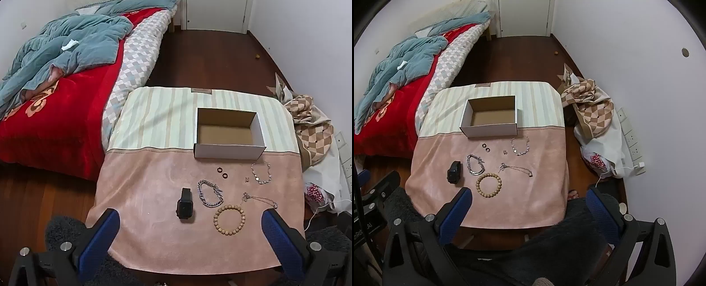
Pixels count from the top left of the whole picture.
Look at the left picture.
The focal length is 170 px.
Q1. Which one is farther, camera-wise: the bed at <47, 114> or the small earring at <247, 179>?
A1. The bed, it's more distant.

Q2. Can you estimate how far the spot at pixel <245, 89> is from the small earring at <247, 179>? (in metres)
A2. It comes to 1.111 metres.

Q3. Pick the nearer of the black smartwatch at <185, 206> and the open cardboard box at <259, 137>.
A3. I'd say the black smartwatch.

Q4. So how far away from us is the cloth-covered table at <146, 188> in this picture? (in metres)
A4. Roughly 0.418 metres from the viewpoint.

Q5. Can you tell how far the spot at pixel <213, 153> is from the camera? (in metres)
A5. Roughly 0.431 metres from the viewpoint.

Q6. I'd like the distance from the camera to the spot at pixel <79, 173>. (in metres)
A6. That's 0.673 metres.

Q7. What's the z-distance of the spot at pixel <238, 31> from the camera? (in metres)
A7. It's 2.036 metres away.

